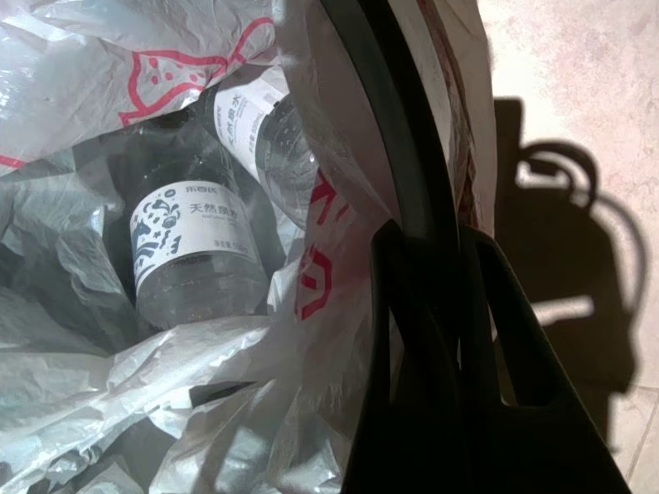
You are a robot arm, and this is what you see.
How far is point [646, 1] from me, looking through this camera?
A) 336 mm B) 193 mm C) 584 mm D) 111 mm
A)

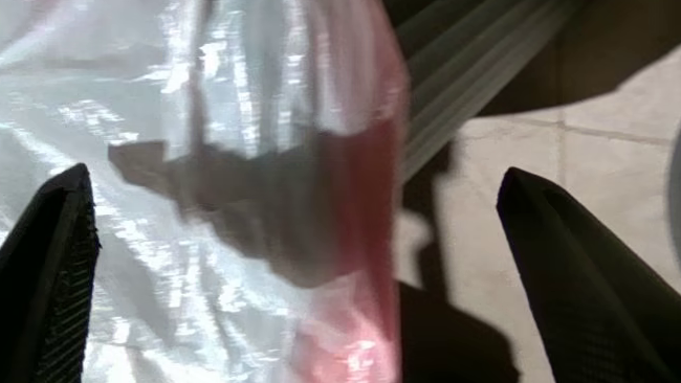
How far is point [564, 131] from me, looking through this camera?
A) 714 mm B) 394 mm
B)

